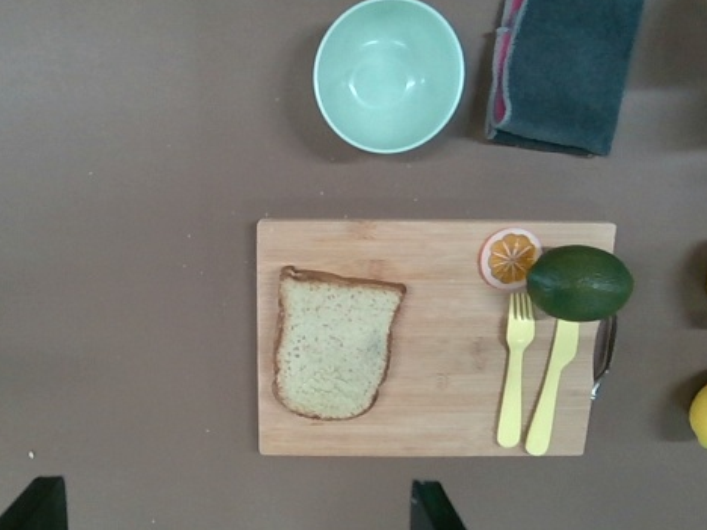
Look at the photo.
Determine whether the orange slice seen at column 509, row 252 lies to the right or left of the gripper in image coordinates. right
In the photo, compared with the wooden cutting board seen at column 435, row 408, is the orange slice seen at column 509, row 252 down or up? up
Which side of the bread slice seen at column 331, row 355 are the jaws on in the picture, left or right? left
Answer right or left: which side of the gripper is the wooden cutting board seen at column 435, row 408 on in the image? right
Tell me if the orange slice seen at column 509, row 252 is up or down from the bread slice seen at column 331, row 355 in this photo. up
